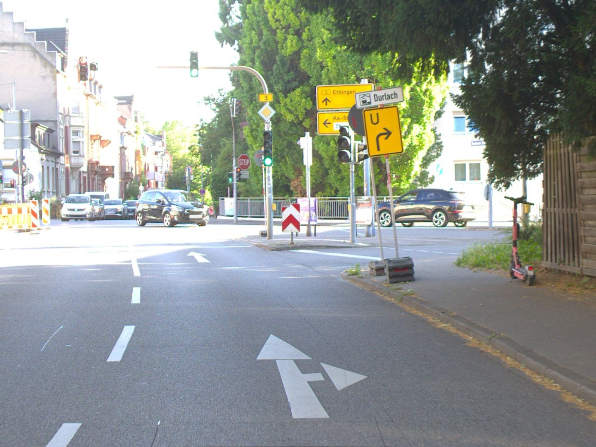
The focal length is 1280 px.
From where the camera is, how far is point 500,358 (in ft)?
35.6

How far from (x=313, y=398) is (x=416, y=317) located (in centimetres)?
525

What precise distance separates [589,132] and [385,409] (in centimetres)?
833

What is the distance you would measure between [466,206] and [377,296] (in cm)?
3704

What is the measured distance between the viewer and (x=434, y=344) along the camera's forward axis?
1169 cm

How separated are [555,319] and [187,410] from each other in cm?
544

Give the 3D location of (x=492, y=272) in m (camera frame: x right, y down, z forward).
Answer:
(2.81, 0.71, 18.53)

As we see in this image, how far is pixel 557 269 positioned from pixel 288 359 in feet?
26.5

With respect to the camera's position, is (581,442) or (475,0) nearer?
(581,442)

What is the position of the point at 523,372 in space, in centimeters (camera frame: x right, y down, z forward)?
(176, 115, 998)

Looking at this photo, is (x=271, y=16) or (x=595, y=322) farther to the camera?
(x=271, y=16)

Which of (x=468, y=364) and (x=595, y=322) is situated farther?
(x=595, y=322)

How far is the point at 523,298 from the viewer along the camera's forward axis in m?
14.7

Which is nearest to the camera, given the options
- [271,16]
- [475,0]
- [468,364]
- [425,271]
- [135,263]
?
[468,364]

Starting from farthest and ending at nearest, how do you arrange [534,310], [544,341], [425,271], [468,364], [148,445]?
[425,271] > [534,310] > [544,341] > [468,364] > [148,445]

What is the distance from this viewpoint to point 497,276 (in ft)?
57.9

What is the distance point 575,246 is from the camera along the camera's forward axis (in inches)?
701

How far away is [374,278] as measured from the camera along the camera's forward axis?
1930cm

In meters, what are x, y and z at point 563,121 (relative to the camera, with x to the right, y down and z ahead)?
(3.69, -1.41, 17.77)

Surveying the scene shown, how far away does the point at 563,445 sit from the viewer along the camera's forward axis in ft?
24.1

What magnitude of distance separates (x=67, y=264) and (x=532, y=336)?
512 inches

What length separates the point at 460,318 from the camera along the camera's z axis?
13.9m

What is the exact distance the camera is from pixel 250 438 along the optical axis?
7447 mm
